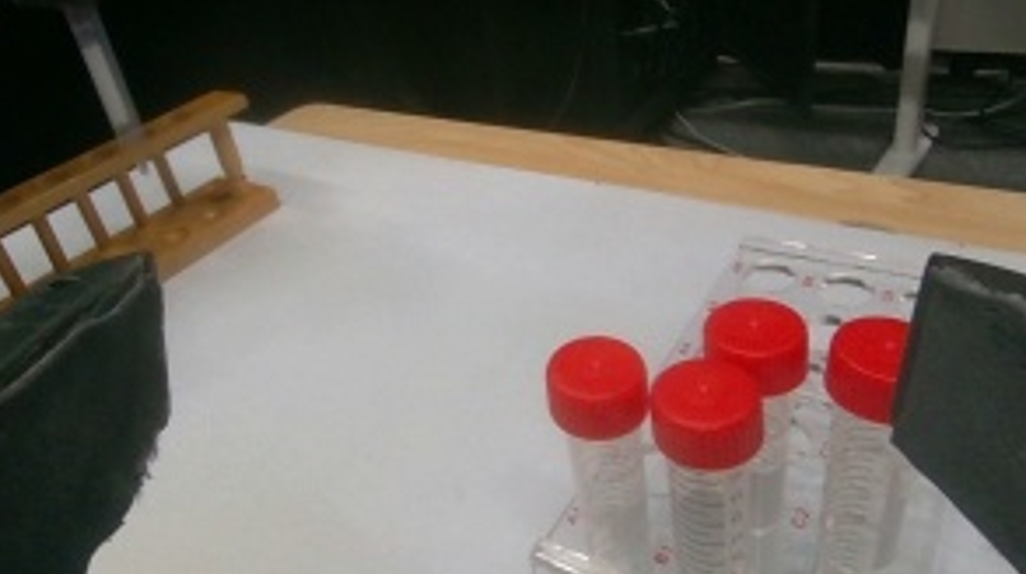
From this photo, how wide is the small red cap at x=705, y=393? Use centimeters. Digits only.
1.9
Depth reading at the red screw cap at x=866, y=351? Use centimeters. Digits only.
14.5
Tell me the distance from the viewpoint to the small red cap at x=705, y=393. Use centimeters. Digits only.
14.4
